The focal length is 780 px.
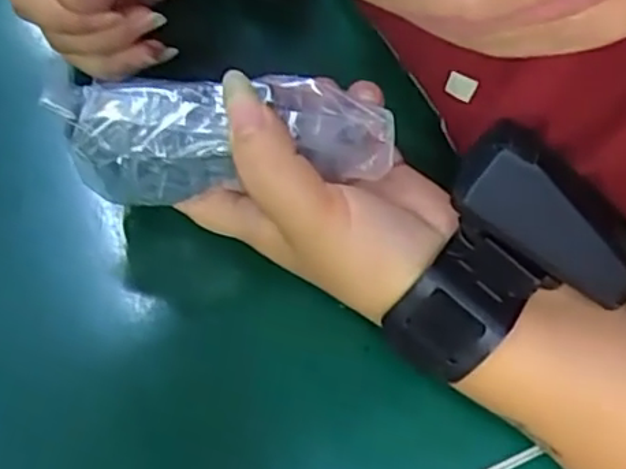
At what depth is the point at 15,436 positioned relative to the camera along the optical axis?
21.79 inches

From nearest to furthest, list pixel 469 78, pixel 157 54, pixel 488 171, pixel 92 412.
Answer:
pixel 488 171 → pixel 469 78 → pixel 157 54 → pixel 92 412

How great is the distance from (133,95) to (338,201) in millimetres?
79

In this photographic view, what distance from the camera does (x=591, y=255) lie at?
26.2cm

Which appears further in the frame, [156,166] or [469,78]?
[469,78]

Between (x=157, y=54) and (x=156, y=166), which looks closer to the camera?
(x=156, y=166)

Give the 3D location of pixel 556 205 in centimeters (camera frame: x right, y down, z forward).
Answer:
(8.0, -0.9, 25.6)

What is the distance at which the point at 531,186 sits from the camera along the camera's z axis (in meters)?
0.26

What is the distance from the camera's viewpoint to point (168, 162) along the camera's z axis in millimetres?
261

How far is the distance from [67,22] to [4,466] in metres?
0.36

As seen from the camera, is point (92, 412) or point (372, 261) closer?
point (372, 261)

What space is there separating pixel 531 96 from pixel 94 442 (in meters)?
0.49

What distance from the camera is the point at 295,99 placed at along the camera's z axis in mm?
271

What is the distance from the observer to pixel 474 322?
0.27 m

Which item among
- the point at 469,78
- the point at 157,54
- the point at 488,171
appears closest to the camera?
the point at 488,171

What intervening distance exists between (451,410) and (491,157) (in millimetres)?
110

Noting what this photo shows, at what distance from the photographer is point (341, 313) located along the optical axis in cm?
32.1

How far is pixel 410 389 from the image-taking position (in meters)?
0.31

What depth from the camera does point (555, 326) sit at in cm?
27.3

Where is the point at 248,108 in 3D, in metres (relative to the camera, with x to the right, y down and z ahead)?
(-0.021, -0.041, 0.252)

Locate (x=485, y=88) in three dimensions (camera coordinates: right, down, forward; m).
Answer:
(0.062, -0.053, 0.281)

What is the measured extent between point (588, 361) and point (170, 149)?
6.23 inches
